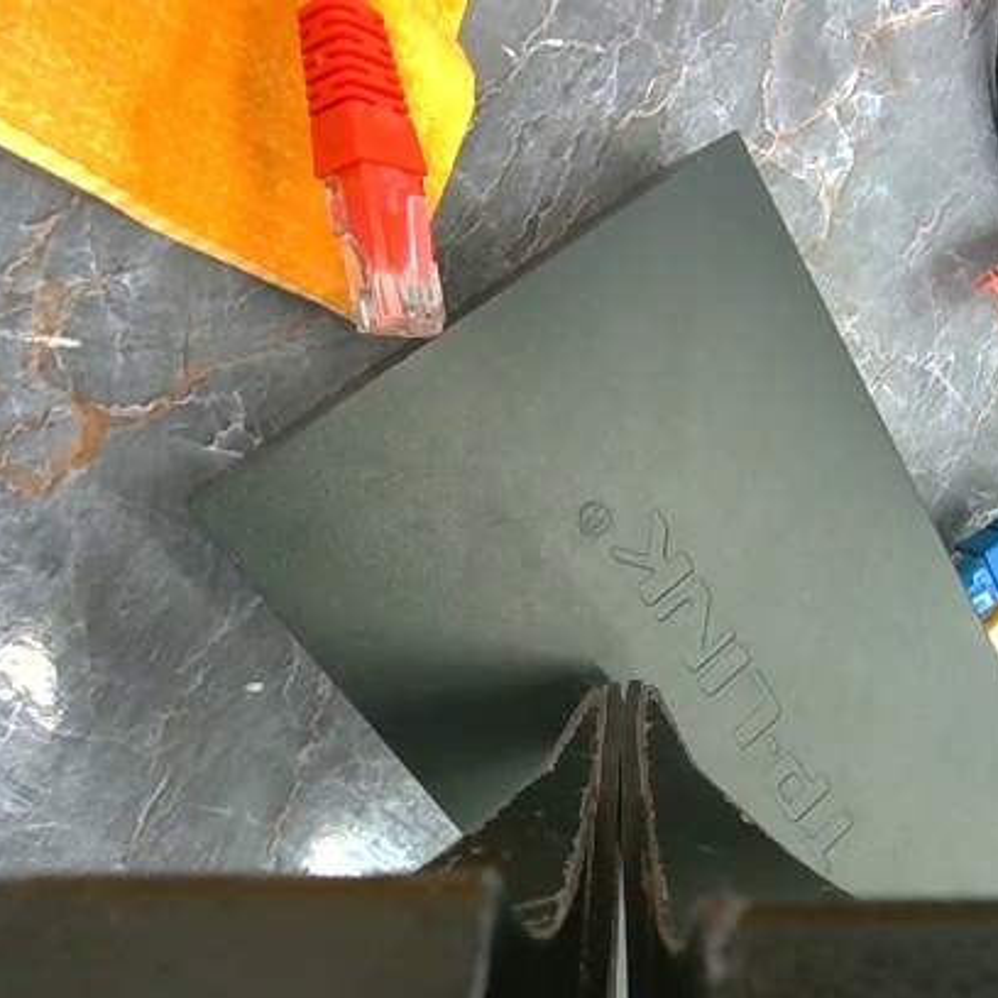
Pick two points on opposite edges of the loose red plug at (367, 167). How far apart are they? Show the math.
Real size: about 1.4 cm
Edge pixels: (318, 180), (420, 154)
Apparent size = sqrt((420 - 318)^2 + (180 - 154)^2) = 105 px
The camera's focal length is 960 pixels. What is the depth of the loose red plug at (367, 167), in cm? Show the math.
Distance from the camera = focal length * real size / apparent size = 960 * 1.4 / 105 = 12.8 cm
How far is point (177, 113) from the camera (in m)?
0.134
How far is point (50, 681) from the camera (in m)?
0.142
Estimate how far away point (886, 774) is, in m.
0.181
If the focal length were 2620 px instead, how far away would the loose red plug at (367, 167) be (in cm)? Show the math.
Distance from the camera = focal length * real size / apparent size = 2620 * 1.4 / 105 = 34.9 cm
